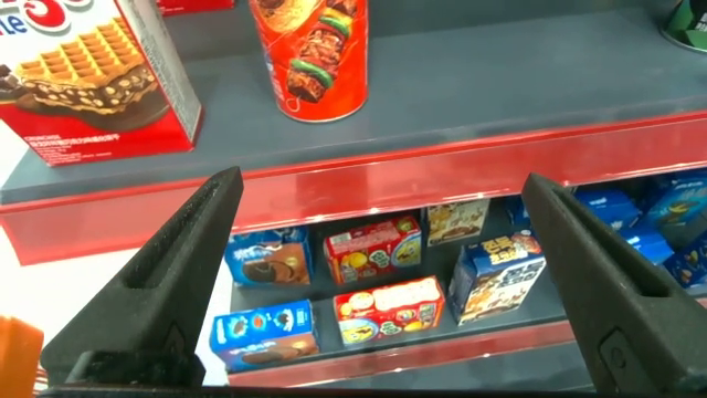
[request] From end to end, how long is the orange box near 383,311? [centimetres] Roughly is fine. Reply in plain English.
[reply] I'd put the orange box near 383,311 at 15 centimetres.
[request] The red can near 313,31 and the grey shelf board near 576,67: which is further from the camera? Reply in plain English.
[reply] Looks like the grey shelf board.
